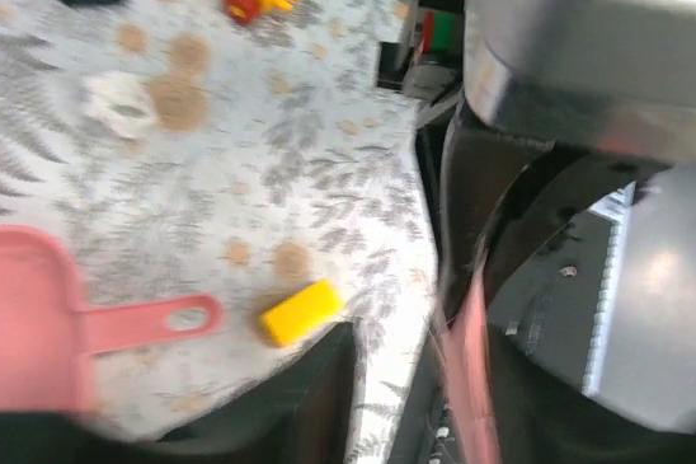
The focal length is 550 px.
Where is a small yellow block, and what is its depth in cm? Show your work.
Pixel: (306, 310)
Endpoints: (268, 333), (334, 294)
Span in pixels = √((334 − 268)² + (333 − 294)²) = 77 px
True span ≈ 5.1 cm
Distance from the camera = focal length × true span ÷ span in pixels = 550 × 5.1 ÷ 77 = 36.4 cm
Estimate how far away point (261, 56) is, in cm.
42.5
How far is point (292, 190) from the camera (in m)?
0.41
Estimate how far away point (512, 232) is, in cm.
16.4
